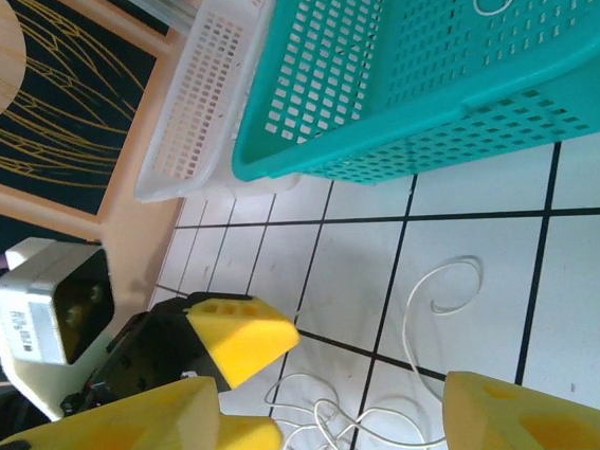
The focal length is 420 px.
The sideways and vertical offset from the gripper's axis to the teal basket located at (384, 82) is 0.05 m right and 0.04 m up.
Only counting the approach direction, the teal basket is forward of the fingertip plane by 0.32 m.
